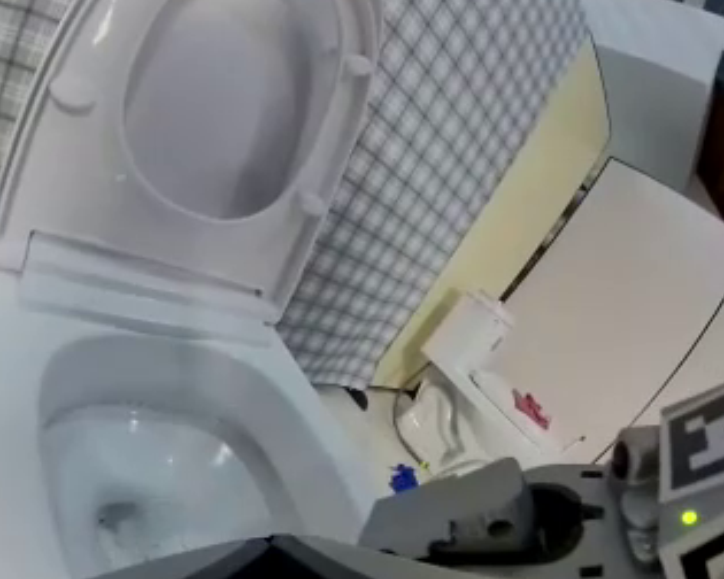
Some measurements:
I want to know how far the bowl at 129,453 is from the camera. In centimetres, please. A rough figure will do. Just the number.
32
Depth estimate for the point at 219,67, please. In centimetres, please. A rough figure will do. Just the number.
36
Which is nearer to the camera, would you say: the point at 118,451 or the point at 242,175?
point at 118,451
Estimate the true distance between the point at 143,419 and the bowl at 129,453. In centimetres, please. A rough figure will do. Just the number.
5
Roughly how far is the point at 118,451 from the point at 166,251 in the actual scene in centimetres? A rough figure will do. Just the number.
25
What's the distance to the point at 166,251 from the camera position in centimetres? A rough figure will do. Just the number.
35
